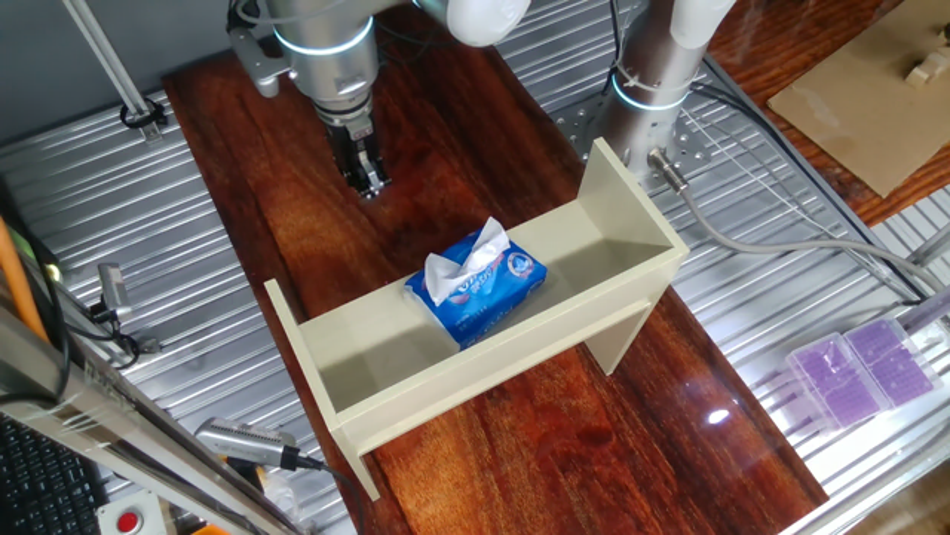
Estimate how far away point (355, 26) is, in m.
0.671
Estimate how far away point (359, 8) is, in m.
0.664
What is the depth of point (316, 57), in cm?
69.4
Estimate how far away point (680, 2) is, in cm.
88.2
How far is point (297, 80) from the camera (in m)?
0.731
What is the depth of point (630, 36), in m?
1.014
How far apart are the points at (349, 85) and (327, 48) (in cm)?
5.8
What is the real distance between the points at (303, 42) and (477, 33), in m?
0.173
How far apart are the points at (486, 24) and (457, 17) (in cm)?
2.8
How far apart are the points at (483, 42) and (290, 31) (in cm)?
18.7
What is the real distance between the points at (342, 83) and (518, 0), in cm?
20.7
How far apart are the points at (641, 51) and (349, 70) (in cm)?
48.4
